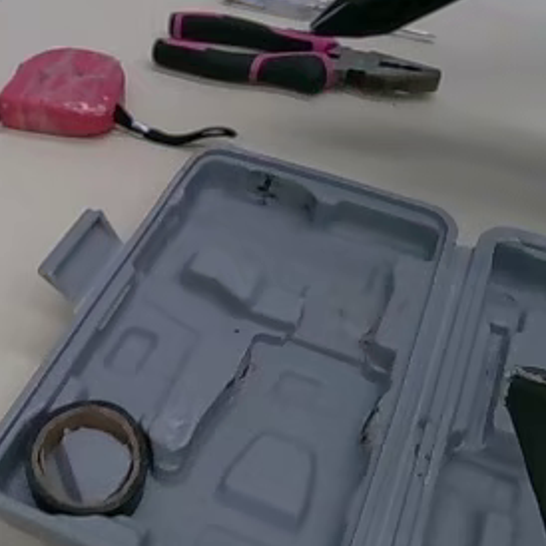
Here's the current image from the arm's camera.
Input: If you covered the half of the photo that doesn't show the black tape roll, which half would stay visible, right or left?
Options: left | right
Output: left
Input: Would a gripper nudging the black tape roll straight to the image's vertical midline push it left or right?
Options: left | right
Output: right
